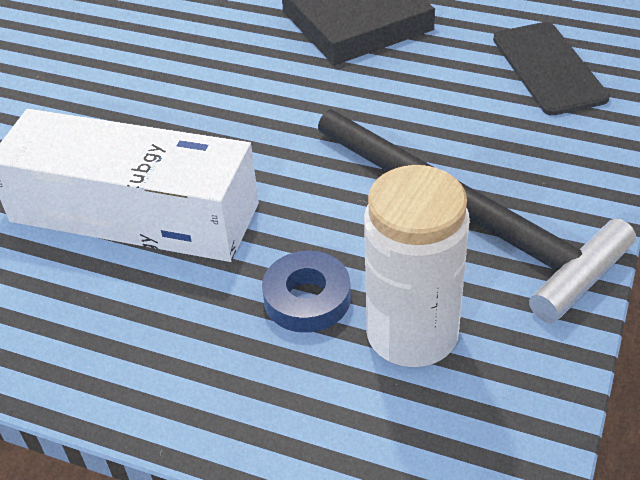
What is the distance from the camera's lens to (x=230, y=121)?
927mm

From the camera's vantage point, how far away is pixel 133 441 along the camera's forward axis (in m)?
0.681

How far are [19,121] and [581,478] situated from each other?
1.790ft

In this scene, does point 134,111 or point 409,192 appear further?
point 134,111

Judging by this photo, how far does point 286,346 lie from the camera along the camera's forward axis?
733 millimetres

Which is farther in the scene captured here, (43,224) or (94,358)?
(43,224)

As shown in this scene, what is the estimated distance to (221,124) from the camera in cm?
92.4

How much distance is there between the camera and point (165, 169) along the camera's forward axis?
0.774 meters

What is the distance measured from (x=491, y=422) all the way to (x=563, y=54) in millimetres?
446

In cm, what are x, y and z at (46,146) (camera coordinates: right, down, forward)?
(-23.2, -7.9, 80.1)

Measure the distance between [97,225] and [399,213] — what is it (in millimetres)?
310

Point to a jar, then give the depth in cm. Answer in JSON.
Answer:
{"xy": [415, 264], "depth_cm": 62.5}

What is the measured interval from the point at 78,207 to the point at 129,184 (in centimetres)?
6.5

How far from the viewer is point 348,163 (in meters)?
0.876

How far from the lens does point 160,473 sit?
66.2cm

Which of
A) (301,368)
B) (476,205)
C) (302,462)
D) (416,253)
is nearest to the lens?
(416,253)

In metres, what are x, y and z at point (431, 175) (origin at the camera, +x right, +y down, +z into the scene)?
(0.076, -0.044, 0.641)

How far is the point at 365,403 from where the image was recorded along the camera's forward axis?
0.693 m
